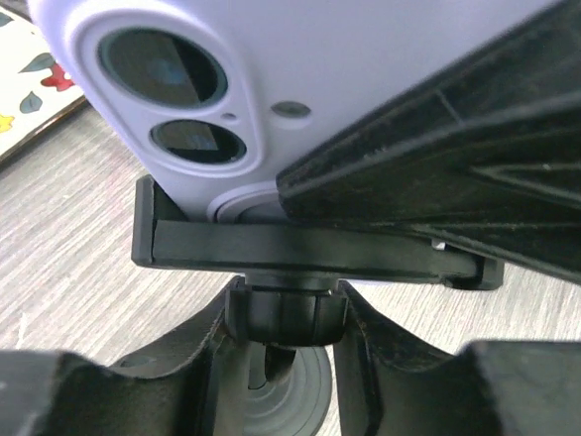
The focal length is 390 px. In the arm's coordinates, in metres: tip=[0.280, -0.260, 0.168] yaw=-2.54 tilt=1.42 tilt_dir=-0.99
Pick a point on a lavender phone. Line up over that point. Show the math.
Lavender phone: pixel (280, 79)
Spot straight below the gripper: (262, 373)
Error right in the image ≈ -0.016 m (measured in the arm's xy plane; from this camera angle, the point appears right of the landing spot)
Error up in the image ≈ -0.016 m (measured in the arm's xy plane; from this camera angle, the point appears above the landing spot)
Image right, in the arm's axes = (cos(yaw), sin(yaw)) = (cos(-2.54), sin(-2.54)) = (-0.824, -0.566)
Image up, in the arm's axes = (-sin(yaw), cos(yaw)) = (0.566, -0.824)
Move = error right · image right + error up · image up = -0.016 · (-0.824, -0.566) + (-0.016) · (0.566, -0.824) = (0.004, 0.022) m
Target = tip + move = (0.280, -0.260) + (0.004, 0.022) = (0.284, -0.238) m
Distance to move = √(0.004² + 0.022²) = 0.022 m
Lined up before the move (within 0.02 m)? 0.022 ≥ 0.02, so no
